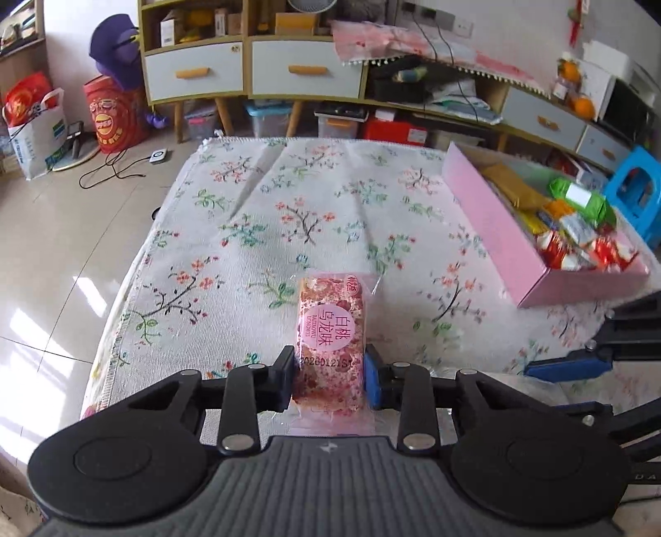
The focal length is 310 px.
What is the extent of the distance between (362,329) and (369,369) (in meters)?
0.025

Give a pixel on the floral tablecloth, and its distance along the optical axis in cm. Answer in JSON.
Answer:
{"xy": [265, 231], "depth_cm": 23.9}

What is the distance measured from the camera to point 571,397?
0.161 metres

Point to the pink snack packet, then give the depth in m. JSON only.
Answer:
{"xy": [331, 331], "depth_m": 0.138}

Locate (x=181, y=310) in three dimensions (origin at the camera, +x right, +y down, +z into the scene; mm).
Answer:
(-96, 20, 185)

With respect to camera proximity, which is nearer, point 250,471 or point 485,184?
point 250,471

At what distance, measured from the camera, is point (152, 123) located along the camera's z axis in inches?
37.12

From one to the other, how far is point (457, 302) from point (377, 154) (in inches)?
8.38

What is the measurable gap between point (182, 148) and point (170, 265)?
101.4 cm

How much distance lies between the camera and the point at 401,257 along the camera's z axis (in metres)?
0.234

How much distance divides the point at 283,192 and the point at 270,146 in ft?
0.318

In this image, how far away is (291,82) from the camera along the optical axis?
2.808 feet

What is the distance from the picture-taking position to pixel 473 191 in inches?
10.54

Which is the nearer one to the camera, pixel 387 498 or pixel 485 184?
pixel 387 498

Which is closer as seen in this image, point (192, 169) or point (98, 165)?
point (192, 169)

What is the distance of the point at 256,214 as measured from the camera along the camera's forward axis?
25.2 centimetres

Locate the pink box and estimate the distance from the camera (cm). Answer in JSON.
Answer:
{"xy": [496, 231], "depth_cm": 23.9}

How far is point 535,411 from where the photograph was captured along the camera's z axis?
6.1 centimetres

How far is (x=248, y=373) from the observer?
9.7 centimetres

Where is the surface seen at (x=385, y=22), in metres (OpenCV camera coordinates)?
(0.225, -0.997, 0.858)
